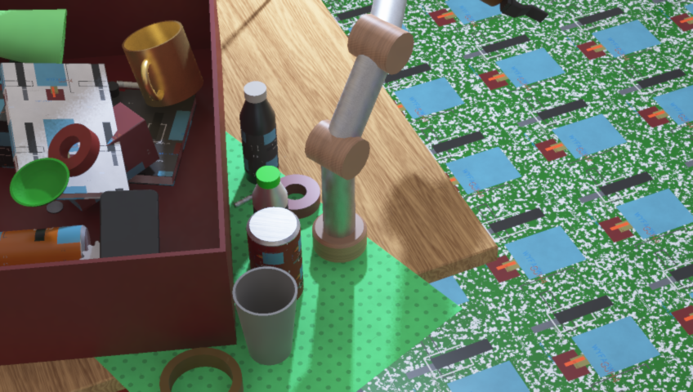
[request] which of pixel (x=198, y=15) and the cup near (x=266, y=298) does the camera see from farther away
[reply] Pixel (x=198, y=15).
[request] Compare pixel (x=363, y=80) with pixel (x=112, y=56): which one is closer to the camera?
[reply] Pixel (x=363, y=80).
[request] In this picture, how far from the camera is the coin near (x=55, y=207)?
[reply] 1.74 m.
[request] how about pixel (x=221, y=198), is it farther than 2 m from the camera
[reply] No.
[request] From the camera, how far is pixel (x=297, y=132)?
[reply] 1.85 m.
